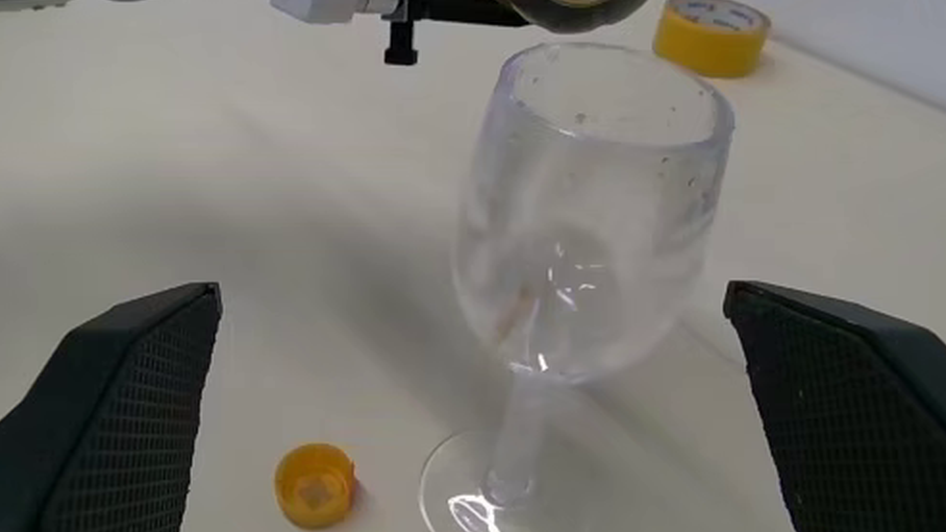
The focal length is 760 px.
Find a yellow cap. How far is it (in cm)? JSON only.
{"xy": [314, 483], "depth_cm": 29.3}
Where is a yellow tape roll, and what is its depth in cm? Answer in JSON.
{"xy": [716, 37], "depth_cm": 59.2}
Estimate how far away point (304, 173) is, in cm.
47.5
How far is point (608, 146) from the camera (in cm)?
19.7
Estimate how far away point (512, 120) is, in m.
0.206
